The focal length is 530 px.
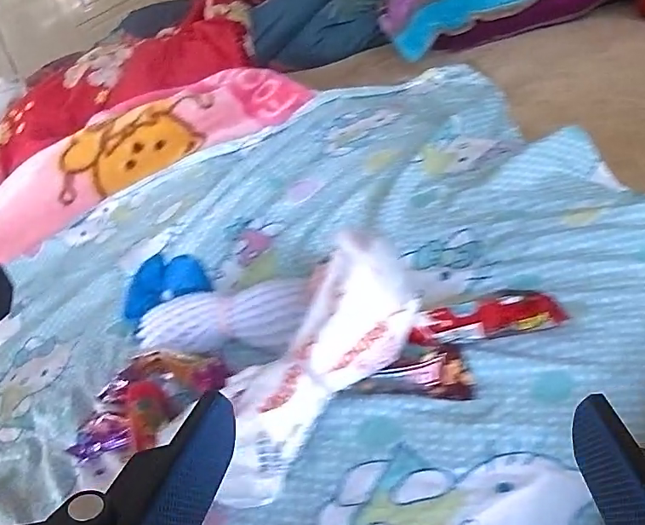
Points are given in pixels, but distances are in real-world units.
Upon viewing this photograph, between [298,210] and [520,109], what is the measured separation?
0.260 m

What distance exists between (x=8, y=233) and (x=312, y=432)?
58.3 centimetres

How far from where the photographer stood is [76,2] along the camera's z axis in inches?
89.71

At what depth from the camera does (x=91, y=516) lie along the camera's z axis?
0.076 meters

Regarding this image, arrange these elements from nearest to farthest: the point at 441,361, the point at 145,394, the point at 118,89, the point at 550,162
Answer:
1. the point at 441,361
2. the point at 145,394
3. the point at 550,162
4. the point at 118,89

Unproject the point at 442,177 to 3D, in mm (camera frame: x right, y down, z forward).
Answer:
(99, -71, 421)

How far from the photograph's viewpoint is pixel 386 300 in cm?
26.3

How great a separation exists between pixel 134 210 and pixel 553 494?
0.543m

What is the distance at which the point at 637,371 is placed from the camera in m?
0.226

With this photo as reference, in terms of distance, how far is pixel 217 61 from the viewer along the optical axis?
0.809m

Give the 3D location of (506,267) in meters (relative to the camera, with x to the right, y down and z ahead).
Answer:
(0.115, 0.003, 0.313)

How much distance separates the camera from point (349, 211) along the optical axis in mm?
427

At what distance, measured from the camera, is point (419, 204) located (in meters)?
0.400

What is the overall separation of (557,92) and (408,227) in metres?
0.282

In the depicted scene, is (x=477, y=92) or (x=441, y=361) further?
(x=477, y=92)

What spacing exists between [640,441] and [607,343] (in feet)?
0.189

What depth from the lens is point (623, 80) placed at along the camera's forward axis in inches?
19.41

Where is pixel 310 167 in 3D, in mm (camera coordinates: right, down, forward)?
(-13, -93, 511)

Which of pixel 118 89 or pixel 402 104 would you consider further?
pixel 118 89

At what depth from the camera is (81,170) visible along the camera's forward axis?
24.91 inches

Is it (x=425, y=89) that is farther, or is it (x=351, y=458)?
(x=425, y=89)

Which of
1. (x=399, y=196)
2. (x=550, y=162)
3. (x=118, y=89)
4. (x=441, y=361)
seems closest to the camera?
(x=441, y=361)

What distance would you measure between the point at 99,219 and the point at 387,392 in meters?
0.486
